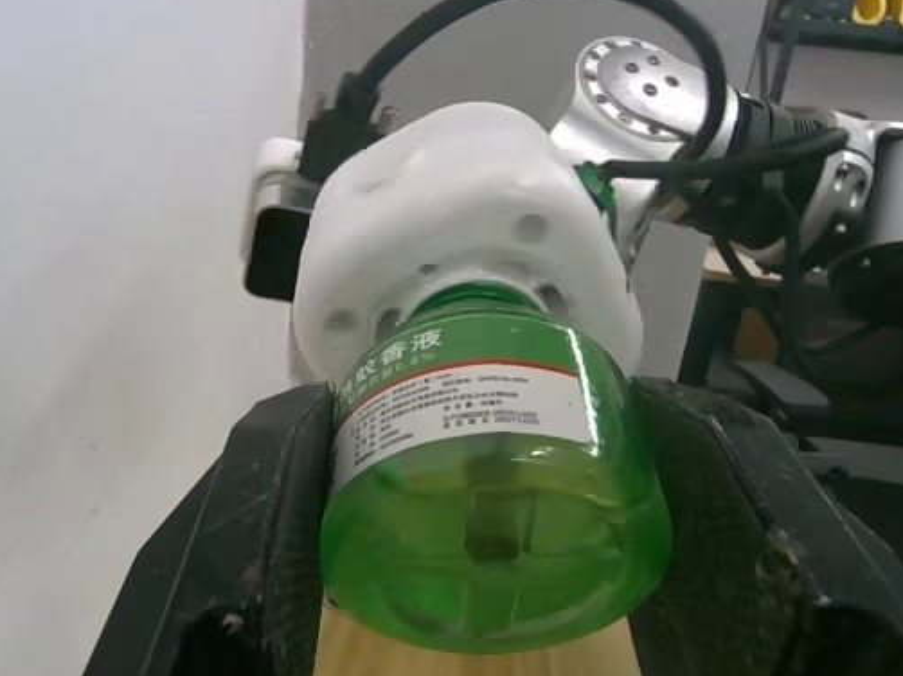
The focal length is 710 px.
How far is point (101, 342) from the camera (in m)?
0.322
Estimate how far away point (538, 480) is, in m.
0.071
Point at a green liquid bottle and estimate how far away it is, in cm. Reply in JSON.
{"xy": [499, 516], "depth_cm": 7.2}
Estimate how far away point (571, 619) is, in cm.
8.4
